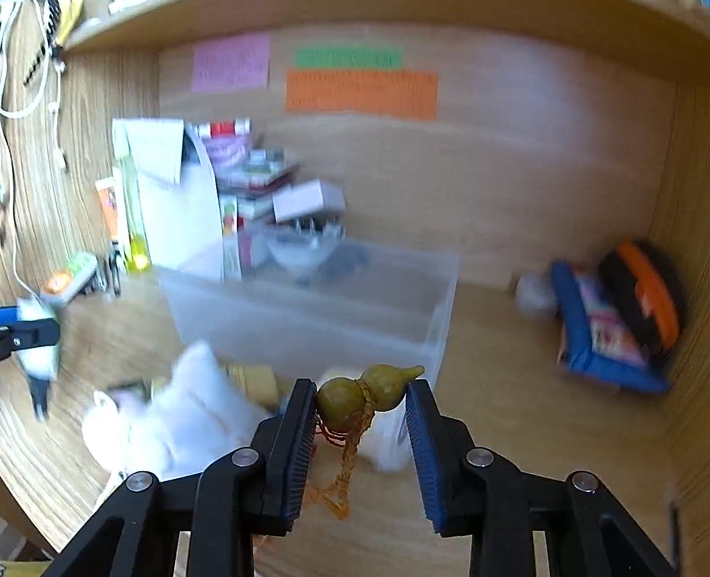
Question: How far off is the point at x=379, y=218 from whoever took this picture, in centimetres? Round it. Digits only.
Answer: 49

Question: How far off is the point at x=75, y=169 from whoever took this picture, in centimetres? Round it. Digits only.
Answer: 38

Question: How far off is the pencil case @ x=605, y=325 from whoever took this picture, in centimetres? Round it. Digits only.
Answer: 29

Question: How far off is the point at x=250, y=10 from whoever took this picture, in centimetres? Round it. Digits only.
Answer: 30

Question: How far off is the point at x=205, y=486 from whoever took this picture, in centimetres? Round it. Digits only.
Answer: 6

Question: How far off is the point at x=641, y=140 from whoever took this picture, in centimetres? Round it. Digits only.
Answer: 31

